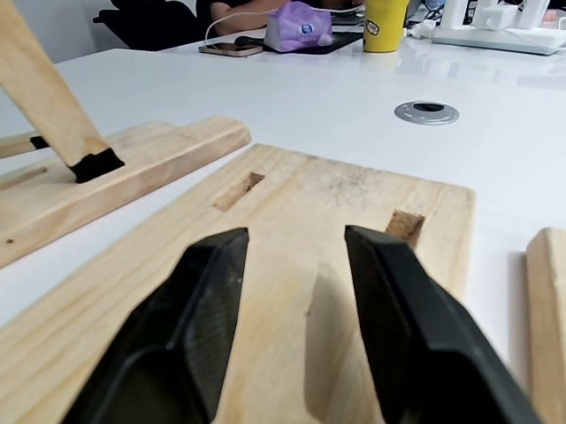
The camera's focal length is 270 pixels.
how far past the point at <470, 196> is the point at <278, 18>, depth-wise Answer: 38.2cm
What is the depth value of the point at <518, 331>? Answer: 10.8cm
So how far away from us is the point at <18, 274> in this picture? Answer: 14.2cm
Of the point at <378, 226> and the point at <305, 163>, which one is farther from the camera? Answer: the point at <305, 163>
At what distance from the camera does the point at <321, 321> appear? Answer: 9.3cm
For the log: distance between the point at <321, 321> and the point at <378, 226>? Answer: 5.5cm
